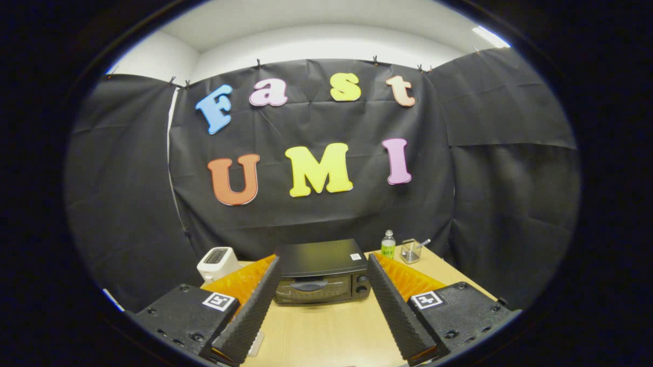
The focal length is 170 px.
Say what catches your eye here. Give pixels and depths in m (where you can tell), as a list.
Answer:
- wooden table (325, 332)
- black toaster oven (319, 271): 0.465 m
- utensil (411, 251): 0.694 m
- white toaster (218, 262): 0.517 m
- small green-labelled bottle (388, 246): 0.649 m

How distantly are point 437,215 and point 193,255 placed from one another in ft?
5.465

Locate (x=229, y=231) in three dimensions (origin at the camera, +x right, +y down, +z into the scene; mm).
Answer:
(-549, 310, 841)

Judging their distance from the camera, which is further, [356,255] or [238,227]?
[238,227]

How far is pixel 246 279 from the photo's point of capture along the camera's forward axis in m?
0.091

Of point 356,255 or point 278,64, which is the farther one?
point 278,64

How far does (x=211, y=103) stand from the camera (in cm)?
81.4

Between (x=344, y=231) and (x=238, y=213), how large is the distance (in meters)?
0.600

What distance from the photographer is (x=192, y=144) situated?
805 millimetres

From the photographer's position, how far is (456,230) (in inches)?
38.04

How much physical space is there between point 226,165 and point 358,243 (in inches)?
35.70

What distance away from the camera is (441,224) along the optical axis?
1005 millimetres

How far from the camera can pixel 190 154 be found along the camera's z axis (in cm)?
80.3

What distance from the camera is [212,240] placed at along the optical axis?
32.56 inches

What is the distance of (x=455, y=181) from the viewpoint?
98.6 centimetres

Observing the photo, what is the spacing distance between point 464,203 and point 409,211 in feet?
1.416

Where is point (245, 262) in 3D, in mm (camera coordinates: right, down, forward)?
(-432, 483, 767)

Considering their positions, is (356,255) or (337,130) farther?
(337,130)
